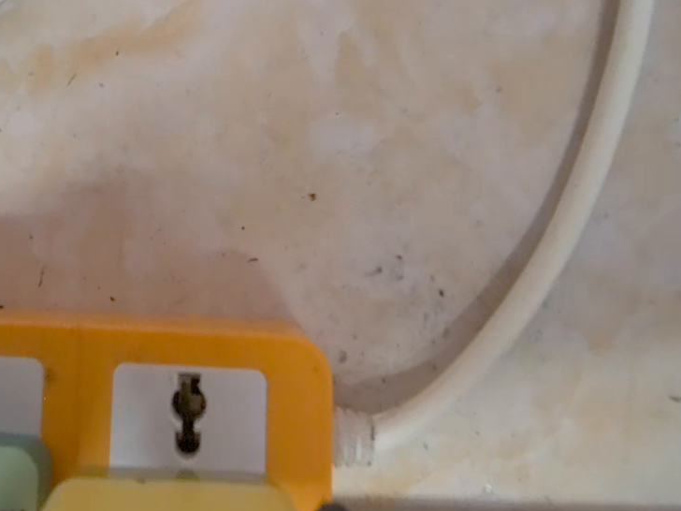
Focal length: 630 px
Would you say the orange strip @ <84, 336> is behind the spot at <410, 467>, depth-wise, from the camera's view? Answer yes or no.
no

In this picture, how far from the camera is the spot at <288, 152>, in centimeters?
17.4

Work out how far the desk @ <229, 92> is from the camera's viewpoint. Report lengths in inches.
6.7

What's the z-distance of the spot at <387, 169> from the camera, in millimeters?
179

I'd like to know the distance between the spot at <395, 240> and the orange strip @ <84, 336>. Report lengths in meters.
0.086

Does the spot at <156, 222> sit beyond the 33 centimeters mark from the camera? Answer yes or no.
no

